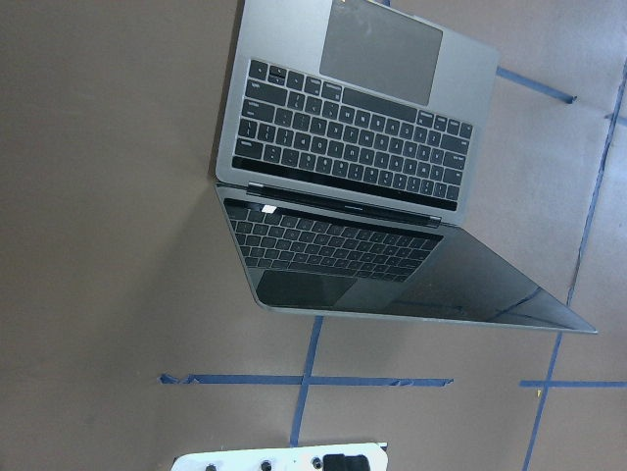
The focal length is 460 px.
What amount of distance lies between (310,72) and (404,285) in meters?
0.237

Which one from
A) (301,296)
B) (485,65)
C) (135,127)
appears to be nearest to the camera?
(301,296)

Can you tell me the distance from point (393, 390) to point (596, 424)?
1.382ft

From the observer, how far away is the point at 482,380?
622mm

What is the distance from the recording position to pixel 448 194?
0.539 metres

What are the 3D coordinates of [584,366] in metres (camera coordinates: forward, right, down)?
(0.704, 0.419, 0.199)

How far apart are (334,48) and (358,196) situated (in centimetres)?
15.2

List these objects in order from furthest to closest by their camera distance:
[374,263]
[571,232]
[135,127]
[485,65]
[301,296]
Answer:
[571,232], [485,65], [135,127], [374,263], [301,296]

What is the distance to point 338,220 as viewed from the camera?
449mm

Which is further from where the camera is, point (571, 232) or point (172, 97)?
point (571, 232)

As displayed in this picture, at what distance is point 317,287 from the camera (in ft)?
0.973

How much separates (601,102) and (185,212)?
0.578 meters

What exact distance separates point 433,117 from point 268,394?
0.359 meters

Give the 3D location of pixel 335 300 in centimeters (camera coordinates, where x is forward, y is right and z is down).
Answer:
(28.7, 1.4, 3.9)

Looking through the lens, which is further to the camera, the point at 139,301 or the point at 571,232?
the point at 571,232

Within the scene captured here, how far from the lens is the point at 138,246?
16.60 inches

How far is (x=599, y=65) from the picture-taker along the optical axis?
0.616 m

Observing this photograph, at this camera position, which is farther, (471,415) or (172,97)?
(471,415)

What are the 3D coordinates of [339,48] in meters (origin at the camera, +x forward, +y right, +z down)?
(0.458, 0.026, -0.191)

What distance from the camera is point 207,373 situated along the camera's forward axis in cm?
46.7

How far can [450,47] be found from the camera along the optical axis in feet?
1.671

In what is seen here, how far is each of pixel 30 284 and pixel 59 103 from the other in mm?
155

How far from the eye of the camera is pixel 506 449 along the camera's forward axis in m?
0.664
